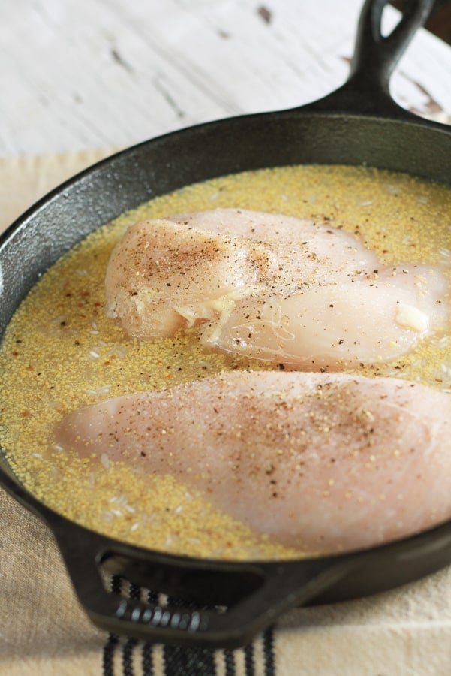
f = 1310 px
The skillet handle at (192, 580) and the seasoned chicken breast at (271, 290): which is the larger item? Tell me briefly.
That would be the seasoned chicken breast.

Estimate the seasoned chicken breast at (271, 290)'s real width, not how big it looks in the image. (Unit: m) Tell me briefly.
That'd be about 0.077 meters.

Length of the straight line joining the seasoned chicken breast at (271, 290) and the skillet handle at (192, 580) in m? Tell me briefly.
About 0.188 meters, straight-line.

